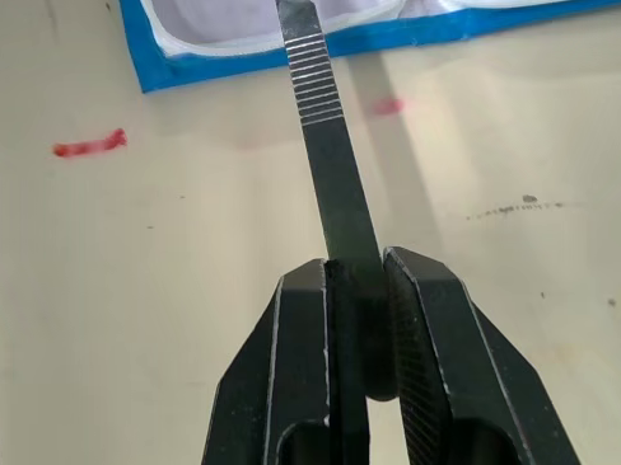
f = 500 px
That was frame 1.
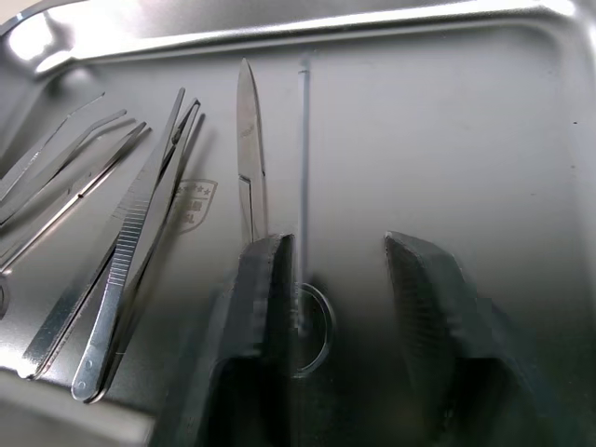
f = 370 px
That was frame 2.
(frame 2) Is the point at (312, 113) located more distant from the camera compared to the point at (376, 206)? Yes.
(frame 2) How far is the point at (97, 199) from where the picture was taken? Its depth is about 143 millimeters.
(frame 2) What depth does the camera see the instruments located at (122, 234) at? Depth: 130 millimeters.
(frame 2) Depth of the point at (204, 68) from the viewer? 164 millimeters.
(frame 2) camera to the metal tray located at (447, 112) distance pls Roughly 125 millimeters from the viewpoint.
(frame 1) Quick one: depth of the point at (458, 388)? Close to 61 millimeters.
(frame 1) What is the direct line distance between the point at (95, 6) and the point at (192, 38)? Estimated: 33 millimeters.
